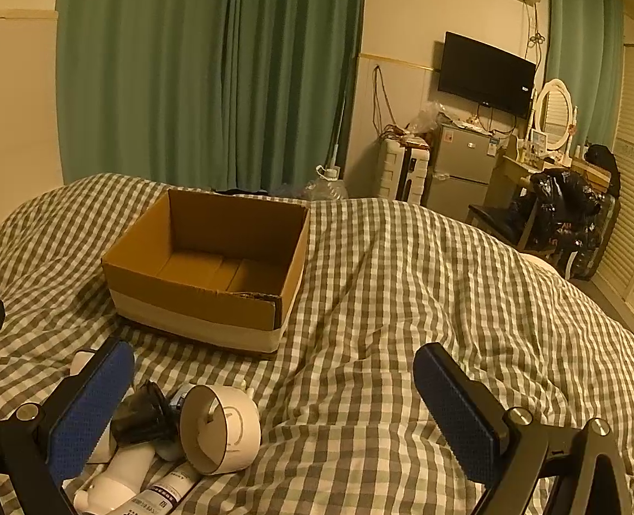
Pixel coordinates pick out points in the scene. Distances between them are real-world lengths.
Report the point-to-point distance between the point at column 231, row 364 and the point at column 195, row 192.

Approximately 25.1 cm

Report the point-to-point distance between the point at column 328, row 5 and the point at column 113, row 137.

Approximately 170.4 cm

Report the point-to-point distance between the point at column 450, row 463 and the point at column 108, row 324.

Approximately 39.4 cm

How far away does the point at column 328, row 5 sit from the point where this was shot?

Approximately 181.1 cm

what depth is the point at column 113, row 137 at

Approximately 106.5 cm

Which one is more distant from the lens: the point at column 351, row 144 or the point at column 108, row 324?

The point at column 351, row 144

